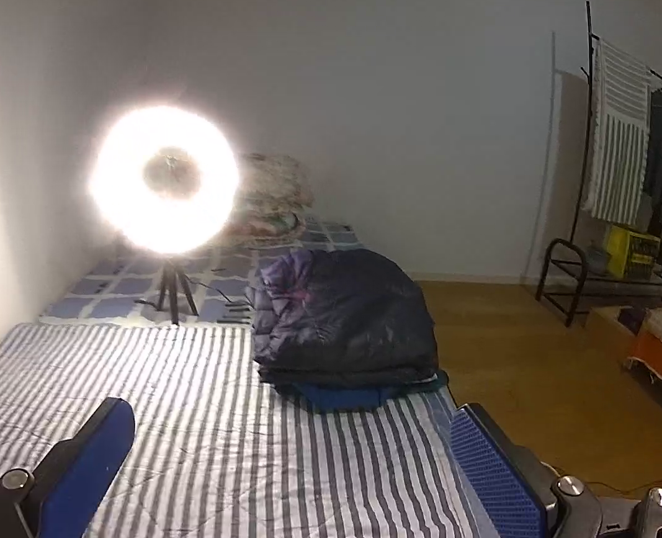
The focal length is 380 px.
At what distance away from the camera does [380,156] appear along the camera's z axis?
1754 millimetres

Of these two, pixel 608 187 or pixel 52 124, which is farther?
pixel 608 187

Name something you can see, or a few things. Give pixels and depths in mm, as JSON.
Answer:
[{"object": "bed", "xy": [224, 478], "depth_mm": 458}]

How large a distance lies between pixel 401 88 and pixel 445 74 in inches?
9.76

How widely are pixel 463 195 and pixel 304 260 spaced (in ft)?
4.569

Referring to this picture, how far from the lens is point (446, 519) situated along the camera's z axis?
1.377ft

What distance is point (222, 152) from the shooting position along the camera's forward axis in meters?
0.747

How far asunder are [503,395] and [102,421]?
1298 mm

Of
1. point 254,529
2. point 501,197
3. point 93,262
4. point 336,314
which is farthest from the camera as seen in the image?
point 501,197

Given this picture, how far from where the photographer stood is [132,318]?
2.763ft

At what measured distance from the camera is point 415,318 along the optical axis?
653 mm

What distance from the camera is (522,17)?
1530 millimetres

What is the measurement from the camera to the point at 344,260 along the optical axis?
0.794 meters

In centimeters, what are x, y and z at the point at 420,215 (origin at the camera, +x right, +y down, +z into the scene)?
(45.6, -27.3, 189.3)

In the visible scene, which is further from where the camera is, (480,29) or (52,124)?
(480,29)

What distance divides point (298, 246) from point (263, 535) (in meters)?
1.126

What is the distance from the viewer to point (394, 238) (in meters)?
1.922

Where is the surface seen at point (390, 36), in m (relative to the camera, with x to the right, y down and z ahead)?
(0.306, -1.083, 1.534)
